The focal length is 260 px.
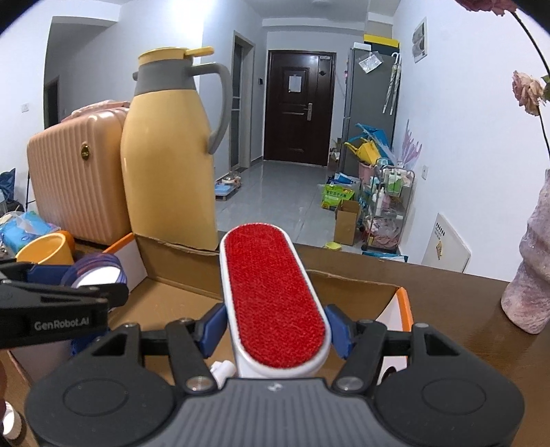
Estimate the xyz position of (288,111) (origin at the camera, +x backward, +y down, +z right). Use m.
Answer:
(-4.042, -2.408, 0.219)

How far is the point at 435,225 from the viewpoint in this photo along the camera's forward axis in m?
1.151

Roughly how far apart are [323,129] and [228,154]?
1764 mm

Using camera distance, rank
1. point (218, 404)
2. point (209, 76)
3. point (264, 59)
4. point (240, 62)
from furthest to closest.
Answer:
1. point (264, 59)
2. point (240, 62)
3. point (209, 76)
4. point (218, 404)

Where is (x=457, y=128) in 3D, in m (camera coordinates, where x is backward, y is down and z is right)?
(-0.932, -0.597, 0.901)

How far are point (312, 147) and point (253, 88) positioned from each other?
4.839 ft

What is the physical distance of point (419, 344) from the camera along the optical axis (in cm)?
7.2

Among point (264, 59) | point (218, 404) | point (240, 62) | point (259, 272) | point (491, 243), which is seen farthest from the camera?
point (264, 59)

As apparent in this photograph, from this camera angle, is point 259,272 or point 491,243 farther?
point 491,243

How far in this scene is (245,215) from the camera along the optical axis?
2519mm

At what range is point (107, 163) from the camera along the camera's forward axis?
1.005 feet

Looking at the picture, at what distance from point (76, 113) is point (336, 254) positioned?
0.586 meters

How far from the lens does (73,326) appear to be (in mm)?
94

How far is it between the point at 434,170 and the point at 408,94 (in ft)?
3.510

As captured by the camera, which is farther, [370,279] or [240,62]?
[240,62]

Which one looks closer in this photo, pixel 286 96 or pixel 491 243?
pixel 491 243

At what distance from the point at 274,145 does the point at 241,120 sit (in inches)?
38.46

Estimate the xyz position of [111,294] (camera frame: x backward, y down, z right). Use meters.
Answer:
(-0.154, 0.033, -0.118)

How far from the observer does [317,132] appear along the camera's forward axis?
409.7 centimetres

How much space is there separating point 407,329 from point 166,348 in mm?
182

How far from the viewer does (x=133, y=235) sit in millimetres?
299

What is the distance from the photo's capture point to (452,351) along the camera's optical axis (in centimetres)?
6.5

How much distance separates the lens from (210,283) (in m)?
0.301
